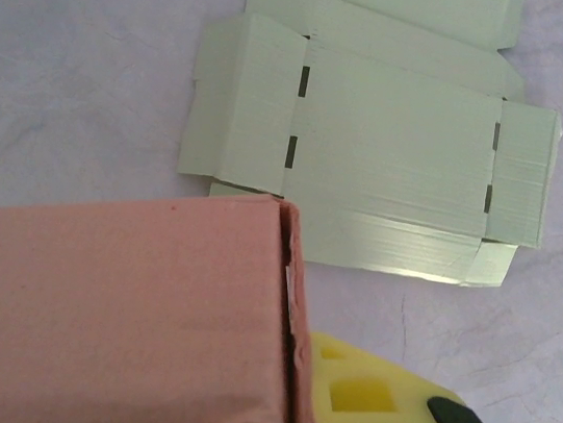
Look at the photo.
<question>Tell me how far into the scene the point at (316, 92) sits, measured from the camera. Give it in inches. Return JSON.</question>
<answer>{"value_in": 9.9}</answer>
<question>Along the viewing direction, how far away is the point at (197, 248), in inches? Return JSON.</question>
<answer>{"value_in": 3.1}</answer>
<question>What's the depth of the point at (477, 282) in this frame, in inches? Return JSON.</question>
<answer>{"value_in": 11.6}</answer>
<question>In terms of depth, which comes first from the camera: the point at (436, 51) or the point at (11, 121)? Return JSON.</question>
<answer>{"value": "point at (11, 121)"}</answer>
